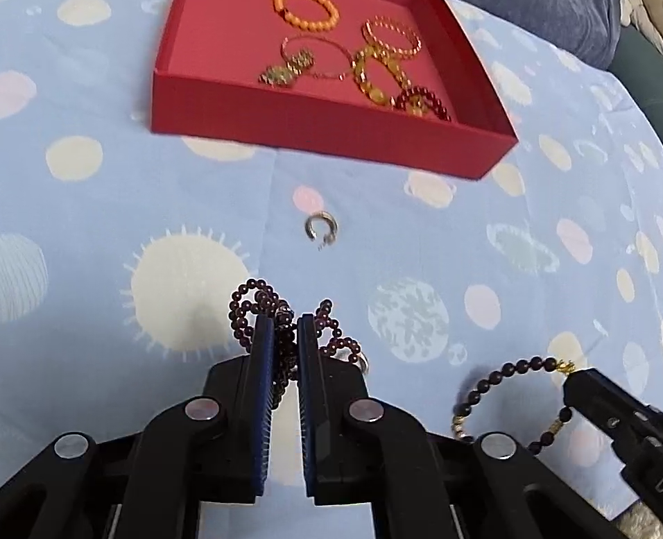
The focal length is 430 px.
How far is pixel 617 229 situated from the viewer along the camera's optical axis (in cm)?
37.0

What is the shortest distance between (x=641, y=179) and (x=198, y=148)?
0.544 m

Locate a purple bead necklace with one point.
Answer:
[257,306]

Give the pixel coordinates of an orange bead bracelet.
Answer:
[306, 10]

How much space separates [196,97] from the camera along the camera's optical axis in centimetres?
20.6

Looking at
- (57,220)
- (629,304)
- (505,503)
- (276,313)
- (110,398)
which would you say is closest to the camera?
(505,503)

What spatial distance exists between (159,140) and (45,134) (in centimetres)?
7.1

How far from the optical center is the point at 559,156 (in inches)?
14.98

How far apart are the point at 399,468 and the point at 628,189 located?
20.18 inches

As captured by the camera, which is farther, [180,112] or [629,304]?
[629,304]

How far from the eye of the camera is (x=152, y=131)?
22.5 cm

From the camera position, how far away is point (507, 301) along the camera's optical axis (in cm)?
27.0

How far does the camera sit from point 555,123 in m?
0.410

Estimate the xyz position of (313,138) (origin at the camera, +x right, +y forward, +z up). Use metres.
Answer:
(-0.010, 0.248, 0.078)

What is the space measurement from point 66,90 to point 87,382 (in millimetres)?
182

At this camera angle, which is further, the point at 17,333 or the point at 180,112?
the point at 180,112

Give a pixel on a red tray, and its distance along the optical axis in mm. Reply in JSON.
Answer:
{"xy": [324, 126], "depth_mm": 241}

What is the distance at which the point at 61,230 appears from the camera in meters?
0.184

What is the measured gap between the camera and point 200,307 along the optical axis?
19.8 centimetres

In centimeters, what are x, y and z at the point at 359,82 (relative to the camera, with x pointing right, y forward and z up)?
(2.4, 30.8, 14.3)
